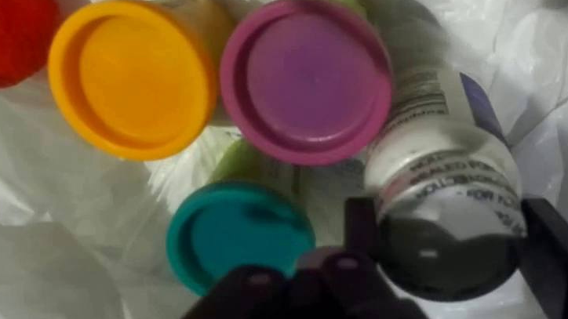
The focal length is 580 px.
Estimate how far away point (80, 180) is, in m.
0.246
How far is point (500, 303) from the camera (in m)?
0.222
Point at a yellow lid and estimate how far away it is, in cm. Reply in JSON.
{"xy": [133, 80], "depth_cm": 17.5}
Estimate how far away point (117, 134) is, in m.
0.183
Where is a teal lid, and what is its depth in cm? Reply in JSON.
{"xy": [238, 225], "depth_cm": 19.1}
